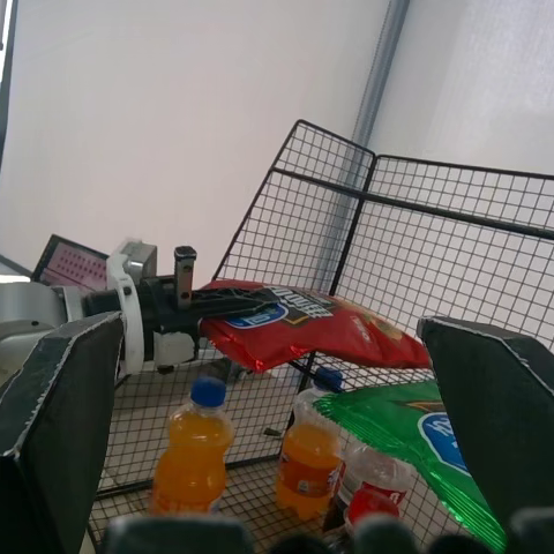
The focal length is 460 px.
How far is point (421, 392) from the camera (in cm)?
26.1
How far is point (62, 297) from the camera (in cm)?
28.1
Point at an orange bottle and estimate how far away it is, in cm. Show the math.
Pixel: (311, 447)
Edges: (284, 437), (341, 449)
Size in the image = sqrt((341 - 284)^2 + (449 - 437)^2) = 58 px
Physical size ≈ 5.5 cm
Distance from the camera = focal length * physical size / size in the image = 460 * 5.5 / 58 = 43.6 cm
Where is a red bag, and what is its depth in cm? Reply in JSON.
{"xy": [308, 322], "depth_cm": 31.8}
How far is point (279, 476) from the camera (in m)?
0.454
